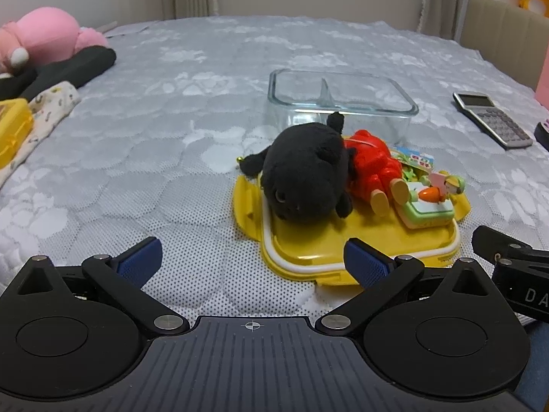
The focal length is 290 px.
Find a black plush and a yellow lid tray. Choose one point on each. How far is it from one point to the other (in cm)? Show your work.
Black plush: at (303, 167), depth ≈ 19.6 cm
Yellow lid tray: at (296, 251), depth ≈ 21.0 cm
Difference across the image ≈ 6.4 cm
Depth difference = 21.0 - 19.6 = 1.4 cm
Total distance = √(difference across the image² + depth difference²) = √(6.4² + 1.4²) = 6.6 cm
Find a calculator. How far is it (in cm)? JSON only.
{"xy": [478, 107], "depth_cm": 41.8}
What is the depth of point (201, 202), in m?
0.259
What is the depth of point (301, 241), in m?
0.218
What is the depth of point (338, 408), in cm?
3.5
